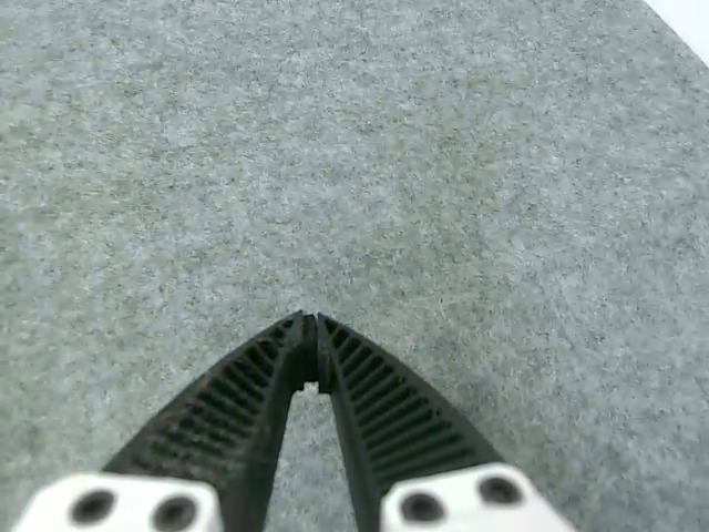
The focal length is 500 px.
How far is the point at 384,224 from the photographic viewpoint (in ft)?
0.702

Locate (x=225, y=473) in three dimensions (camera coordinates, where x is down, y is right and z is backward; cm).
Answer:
(3.5, -2.0, -8.1)

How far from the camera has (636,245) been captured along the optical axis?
21.7cm

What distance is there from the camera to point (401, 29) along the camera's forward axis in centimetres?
25.3

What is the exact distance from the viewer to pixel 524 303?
0.672 feet

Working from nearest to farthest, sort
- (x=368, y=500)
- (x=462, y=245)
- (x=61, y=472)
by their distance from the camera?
(x=368, y=500) → (x=61, y=472) → (x=462, y=245)

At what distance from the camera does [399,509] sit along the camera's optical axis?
0.243 feet

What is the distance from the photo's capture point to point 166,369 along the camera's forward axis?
0.187 metres

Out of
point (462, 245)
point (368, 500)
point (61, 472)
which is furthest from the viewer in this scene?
point (462, 245)

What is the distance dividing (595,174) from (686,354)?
84mm

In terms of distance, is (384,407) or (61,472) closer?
(384,407)

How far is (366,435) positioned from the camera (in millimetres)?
93

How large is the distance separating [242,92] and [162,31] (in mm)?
53

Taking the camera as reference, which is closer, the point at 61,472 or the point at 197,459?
the point at 197,459

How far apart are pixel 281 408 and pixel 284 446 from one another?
0.255 ft

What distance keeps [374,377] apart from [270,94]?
16.8 cm

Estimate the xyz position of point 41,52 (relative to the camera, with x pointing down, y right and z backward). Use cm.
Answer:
(-9.6, -14.3, -23.5)

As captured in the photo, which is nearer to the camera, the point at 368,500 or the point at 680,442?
the point at 368,500

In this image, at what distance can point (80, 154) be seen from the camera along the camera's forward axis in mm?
217

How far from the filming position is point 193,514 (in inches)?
2.90

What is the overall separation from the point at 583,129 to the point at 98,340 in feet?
0.752

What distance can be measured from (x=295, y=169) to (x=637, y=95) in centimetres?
17.1

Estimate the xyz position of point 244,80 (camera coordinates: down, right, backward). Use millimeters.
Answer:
(-84, -48, -236)
